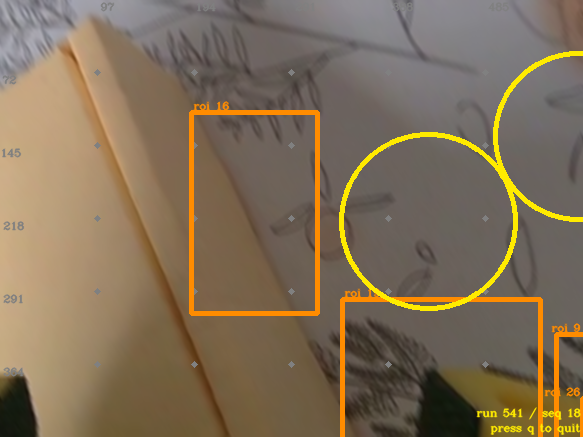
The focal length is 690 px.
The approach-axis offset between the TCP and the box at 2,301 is 0.8 in.
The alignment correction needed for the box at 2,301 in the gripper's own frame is 1.4 in to the left and 0.0 in up.
